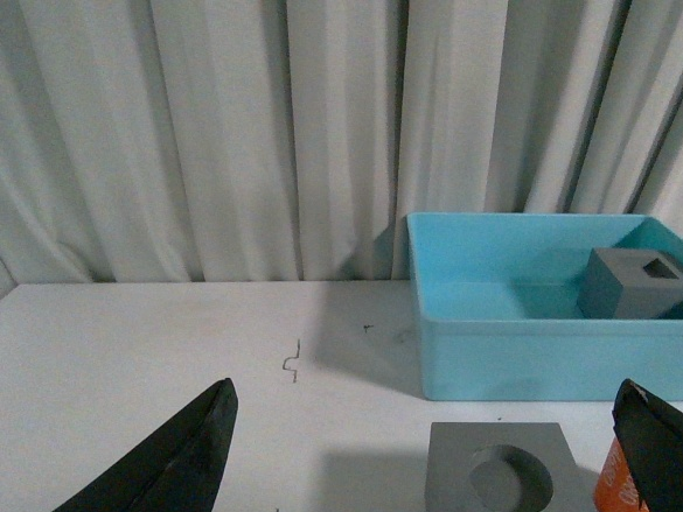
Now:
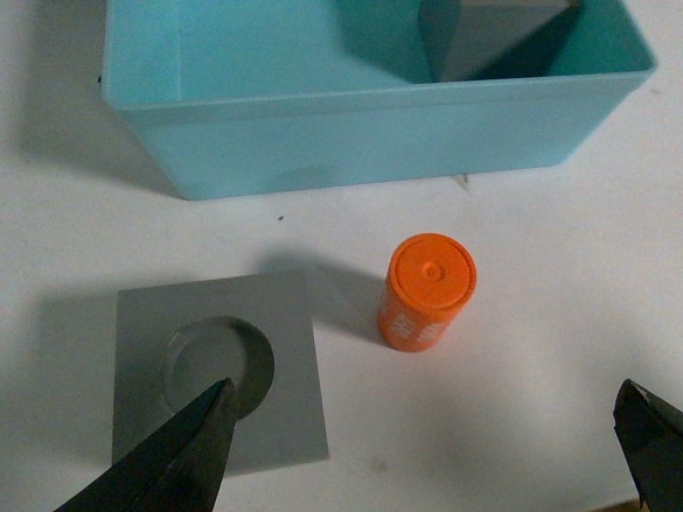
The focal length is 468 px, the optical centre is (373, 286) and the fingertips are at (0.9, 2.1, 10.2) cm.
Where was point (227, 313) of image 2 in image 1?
[510, 443]
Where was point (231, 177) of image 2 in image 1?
[472, 381]
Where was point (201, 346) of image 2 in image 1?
[489, 469]
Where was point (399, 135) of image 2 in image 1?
[597, 358]
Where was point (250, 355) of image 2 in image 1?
[522, 484]
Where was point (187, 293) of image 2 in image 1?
[478, 427]
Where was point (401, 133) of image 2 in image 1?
[598, 357]
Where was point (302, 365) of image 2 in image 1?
[573, 486]
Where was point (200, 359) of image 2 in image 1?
[488, 477]
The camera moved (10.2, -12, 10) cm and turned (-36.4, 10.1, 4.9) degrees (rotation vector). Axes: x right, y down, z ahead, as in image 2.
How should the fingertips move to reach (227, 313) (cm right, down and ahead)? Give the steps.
Match in image 1: (510, 443)
Lens distortion: small
Corrected for the turn = (510, 443) rotated by (36.4, -10.1, -4.9) degrees = (421, 126)
Shift in x = 421 - 227 = 194 px
Pixels from centre = 421 - 373 = 48 px
Depth = (focal length * move right - pixels from centre * move ahead) / shift = (468 * 10.2 - 48 * 10) / 194 = (4773.6 - 480) / 194 = 4293.6 / 194 = 22.1 cm
Right of the camera = (x - centre x) * depth / focal length = (227 - 373) * 22.1 / 468 = -6.9 cm
Down from the camera = (y - centre y) * depth / focal length = (313 - 286) * 22.1 / 468 = 1.3 cm
From the fingertips = (right, down, depth) - fingertips = (-6.9, 1.3, 22.1) - (0.9, 2.1, 10.2) = (-7.8, -0.8, 11.9) cm
Between the fingers? no
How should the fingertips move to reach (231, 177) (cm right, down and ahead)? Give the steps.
Match in image 1: (472, 381)
Lens distortion: small
Corrected for the turn = (472, 381) rotated by (36.4, -10.1, -4.9) degrees = (384, 63)
Shift in x = 384 - 231 = 153 px
Pixels from centre = 384 - 373 = 11 px
Depth = (focal length * move right - pixels from centre * move ahead) / shift = (468 * 10.2 - 11 * 10) / 153 = (4773.6 - 110) / 153 = 4663.6 / 153 = 30.5 cm
Right of the camera = (x - centre x) * depth / focal length = (231 - 373) * 30.5 / 468 = -9.3 cm
Down from the camera = (y - centre y) * depth / focal length = (177 - 286) * 30.5 / 468 = -7.1 cm
From the fingertips = (right, down, depth) - fingertips = (-9.3, -7.1, 30.5) - (0.9, 2.1, 10.2) = (-10.2, -9.2, 20.3) cm
Between the fingers? no
